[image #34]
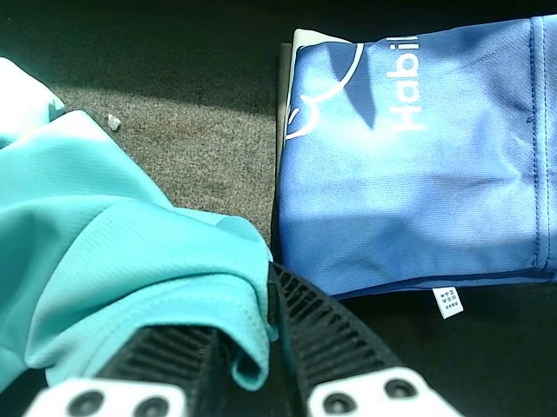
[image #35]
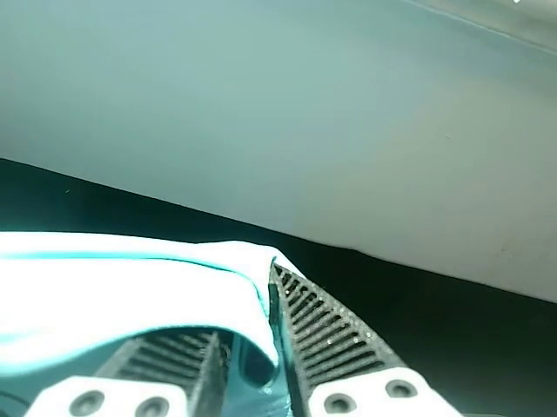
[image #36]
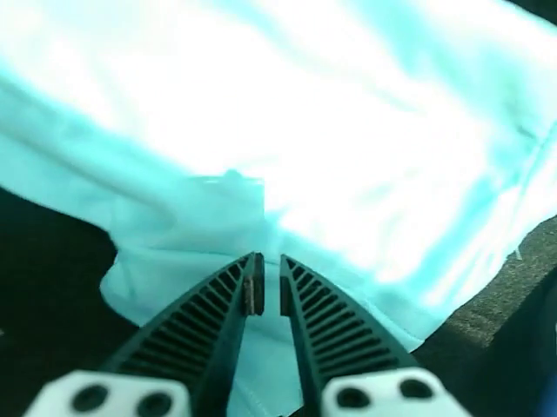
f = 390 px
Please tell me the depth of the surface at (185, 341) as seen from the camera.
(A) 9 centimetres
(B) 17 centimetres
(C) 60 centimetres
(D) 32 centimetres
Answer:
(A) 9 centimetres
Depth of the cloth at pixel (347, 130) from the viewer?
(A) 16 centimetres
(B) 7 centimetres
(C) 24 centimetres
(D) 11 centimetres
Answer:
(A) 16 centimetres
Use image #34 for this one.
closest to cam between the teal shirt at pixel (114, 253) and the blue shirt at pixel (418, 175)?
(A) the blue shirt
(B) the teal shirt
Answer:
(B) the teal shirt
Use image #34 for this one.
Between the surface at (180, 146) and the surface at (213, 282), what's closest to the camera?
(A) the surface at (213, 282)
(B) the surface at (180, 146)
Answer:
(A) the surface at (213, 282)
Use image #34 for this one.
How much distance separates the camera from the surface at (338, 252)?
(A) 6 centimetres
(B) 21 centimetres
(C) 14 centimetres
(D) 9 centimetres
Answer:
(B) 21 centimetres
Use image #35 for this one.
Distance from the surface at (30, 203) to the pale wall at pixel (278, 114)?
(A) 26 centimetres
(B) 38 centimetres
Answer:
(A) 26 centimetres
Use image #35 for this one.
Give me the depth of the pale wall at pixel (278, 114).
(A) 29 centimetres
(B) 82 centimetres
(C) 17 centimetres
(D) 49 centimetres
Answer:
(A) 29 centimetres
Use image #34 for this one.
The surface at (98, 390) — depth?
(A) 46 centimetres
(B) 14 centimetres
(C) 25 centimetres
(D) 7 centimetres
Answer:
(D) 7 centimetres
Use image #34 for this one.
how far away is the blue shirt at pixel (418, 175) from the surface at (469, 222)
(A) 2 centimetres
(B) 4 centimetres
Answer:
(B) 4 centimetres
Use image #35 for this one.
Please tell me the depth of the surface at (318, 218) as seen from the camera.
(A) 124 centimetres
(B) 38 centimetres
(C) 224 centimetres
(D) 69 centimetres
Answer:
(B) 38 centimetres
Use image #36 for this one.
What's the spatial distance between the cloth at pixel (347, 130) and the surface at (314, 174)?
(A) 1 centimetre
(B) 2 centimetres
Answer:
(B) 2 centimetres
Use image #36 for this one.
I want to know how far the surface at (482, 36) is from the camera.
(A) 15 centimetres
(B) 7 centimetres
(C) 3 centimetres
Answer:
(A) 15 centimetres
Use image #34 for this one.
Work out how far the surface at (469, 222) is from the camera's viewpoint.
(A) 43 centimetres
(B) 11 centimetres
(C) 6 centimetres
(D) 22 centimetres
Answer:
(D) 22 centimetres
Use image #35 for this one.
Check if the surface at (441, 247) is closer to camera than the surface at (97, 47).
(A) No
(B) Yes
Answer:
(A) No
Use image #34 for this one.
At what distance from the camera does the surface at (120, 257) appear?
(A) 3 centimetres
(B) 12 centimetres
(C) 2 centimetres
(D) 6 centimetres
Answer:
(B) 12 centimetres
